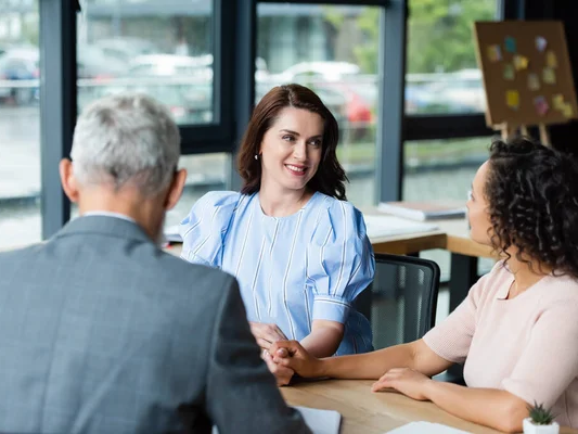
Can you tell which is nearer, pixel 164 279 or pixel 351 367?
pixel 164 279

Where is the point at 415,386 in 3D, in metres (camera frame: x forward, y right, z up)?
(1.96, 0.25, -0.34)

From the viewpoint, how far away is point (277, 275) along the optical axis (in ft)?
8.66

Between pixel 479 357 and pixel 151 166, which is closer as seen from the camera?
pixel 151 166

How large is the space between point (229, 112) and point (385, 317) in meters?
2.06

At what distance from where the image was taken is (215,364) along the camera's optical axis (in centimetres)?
132

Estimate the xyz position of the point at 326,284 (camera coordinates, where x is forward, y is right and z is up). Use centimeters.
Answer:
(255, 10, -18)

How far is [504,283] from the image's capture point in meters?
2.04

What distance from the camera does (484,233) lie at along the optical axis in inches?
77.3

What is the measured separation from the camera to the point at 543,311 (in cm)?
185

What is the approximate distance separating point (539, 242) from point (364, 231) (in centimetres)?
83

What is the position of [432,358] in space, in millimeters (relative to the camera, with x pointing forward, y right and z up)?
(2213, 323, -319)

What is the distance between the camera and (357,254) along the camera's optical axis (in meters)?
2.58

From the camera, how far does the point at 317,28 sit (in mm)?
5077

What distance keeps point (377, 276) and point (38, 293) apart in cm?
161

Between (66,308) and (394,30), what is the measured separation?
421 cm

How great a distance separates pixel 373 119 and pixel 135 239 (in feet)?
13.5

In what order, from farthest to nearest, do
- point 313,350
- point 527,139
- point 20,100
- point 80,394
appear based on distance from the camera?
point 20,100, point 313,350, point 527,139, point 80,394

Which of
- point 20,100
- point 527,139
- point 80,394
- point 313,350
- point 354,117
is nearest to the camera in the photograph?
point 80,394

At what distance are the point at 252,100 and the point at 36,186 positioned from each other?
3.68ft

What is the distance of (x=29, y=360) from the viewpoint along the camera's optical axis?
1359 millimetres

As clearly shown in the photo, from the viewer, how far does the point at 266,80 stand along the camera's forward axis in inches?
193
